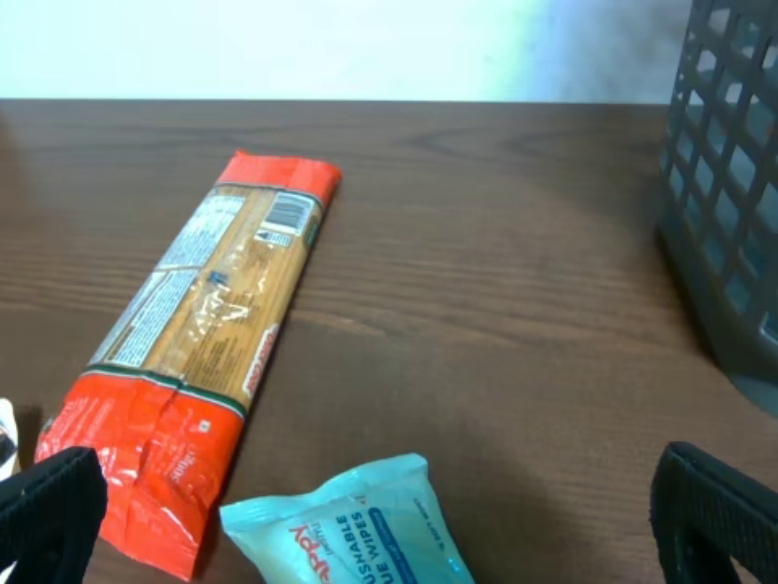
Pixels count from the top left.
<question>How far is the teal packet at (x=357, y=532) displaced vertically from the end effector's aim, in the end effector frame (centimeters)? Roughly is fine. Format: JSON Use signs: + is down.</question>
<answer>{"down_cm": 8}</answer>
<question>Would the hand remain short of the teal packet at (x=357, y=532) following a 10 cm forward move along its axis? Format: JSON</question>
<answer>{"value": false}</answer>
